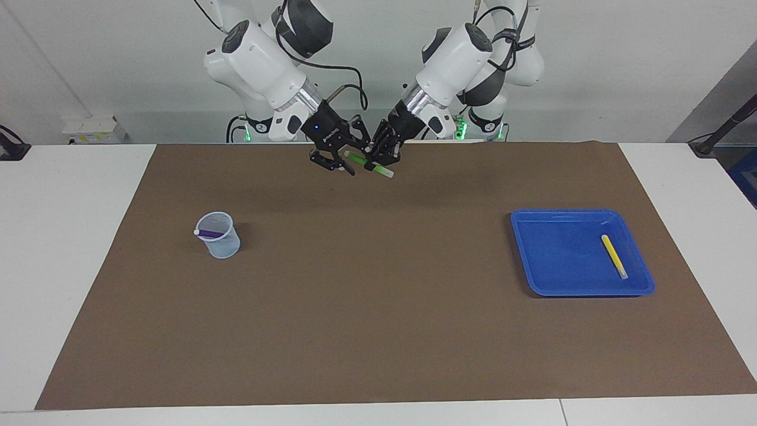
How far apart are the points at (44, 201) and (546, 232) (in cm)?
147.0
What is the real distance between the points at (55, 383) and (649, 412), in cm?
129.1
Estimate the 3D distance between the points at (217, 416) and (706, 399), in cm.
106.4
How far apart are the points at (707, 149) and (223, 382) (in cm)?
165.0
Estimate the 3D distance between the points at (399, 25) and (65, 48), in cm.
143.9
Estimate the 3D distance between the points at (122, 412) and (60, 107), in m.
1.737
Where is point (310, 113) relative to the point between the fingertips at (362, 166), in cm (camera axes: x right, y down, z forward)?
-9.0, -7.9, -14.6
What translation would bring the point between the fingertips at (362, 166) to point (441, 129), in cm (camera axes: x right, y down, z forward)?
15.6, -5.7, -11.5
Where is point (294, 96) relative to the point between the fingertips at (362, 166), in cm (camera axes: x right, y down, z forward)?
-11.4, -10.2, -17.0
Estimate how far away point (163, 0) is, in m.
1.431
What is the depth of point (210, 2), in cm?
97.0
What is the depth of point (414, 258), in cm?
99.2
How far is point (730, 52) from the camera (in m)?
1.732
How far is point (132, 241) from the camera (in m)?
0.999
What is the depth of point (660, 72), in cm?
181.2
